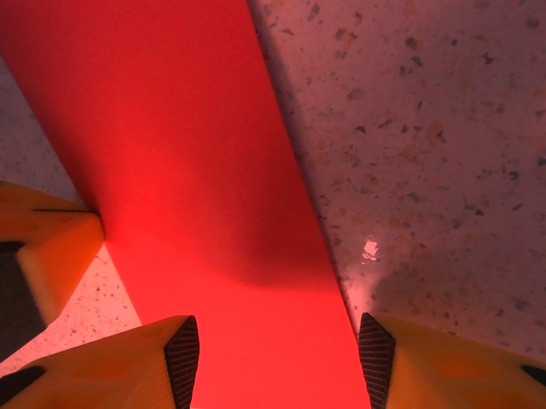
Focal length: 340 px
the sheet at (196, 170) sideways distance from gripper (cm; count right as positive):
-2.6
